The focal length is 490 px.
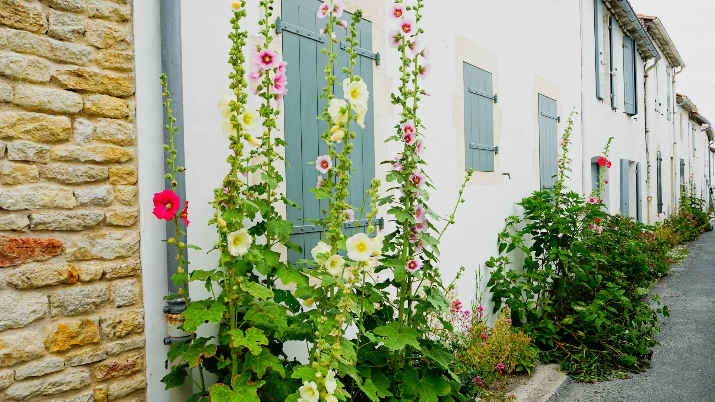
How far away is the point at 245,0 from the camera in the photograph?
2.62m

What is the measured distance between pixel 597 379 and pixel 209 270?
12.3 ft

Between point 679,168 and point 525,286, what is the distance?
1620 centimetres

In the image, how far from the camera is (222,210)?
2025 mm

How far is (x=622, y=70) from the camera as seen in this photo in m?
11.0

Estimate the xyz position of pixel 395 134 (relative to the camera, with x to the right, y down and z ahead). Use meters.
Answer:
(0.30, -0.53, 3.90)

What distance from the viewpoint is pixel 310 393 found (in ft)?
5.41

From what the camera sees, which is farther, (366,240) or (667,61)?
(667,61)

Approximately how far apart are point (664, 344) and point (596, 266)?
106cm

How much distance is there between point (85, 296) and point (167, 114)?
2.91 ft

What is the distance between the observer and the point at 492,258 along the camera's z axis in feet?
16.5

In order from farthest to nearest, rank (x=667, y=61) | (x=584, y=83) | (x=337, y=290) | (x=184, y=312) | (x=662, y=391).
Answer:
(x=667, y=61) > (x=584, y=83) > (x=662, y=391) > (x=337, y=290) > (x=184, y=312)

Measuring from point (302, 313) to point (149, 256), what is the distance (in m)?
0.77

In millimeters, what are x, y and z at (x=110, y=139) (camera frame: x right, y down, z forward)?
(-1119, -279, 2203)

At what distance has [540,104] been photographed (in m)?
6.67

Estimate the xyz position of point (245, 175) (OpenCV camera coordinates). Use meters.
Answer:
(-0.57, -0.13, 2.50)

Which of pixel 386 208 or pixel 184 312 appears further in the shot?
pixel 386 208

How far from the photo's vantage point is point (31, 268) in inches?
77.4

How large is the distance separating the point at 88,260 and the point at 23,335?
0.37 metres

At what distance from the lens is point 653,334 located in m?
5.59

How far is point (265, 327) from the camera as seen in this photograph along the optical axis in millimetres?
2207

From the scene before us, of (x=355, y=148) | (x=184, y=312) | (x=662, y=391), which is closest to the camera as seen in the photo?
(x=184, y=312)
